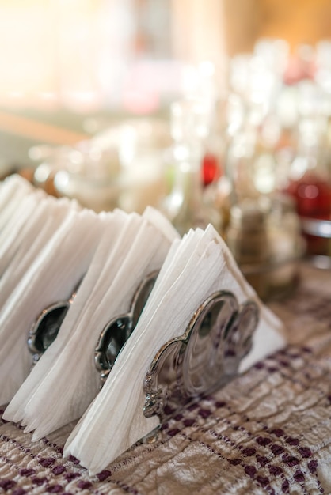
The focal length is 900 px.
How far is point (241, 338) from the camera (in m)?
0.677
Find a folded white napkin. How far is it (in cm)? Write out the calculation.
Location: (150, 334)
Edge pixels: (81, 460), (226, 247)
Span in the image = √((226 − 81)² + (460 − 247)²) = 258 px
True span ≈ 16.8 cm
Depth = focal length × true span ÷ span in the image = 900 × 16.8 ÷ 258 = 58.6 cm
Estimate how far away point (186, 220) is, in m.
0.773
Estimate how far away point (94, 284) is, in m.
0.621
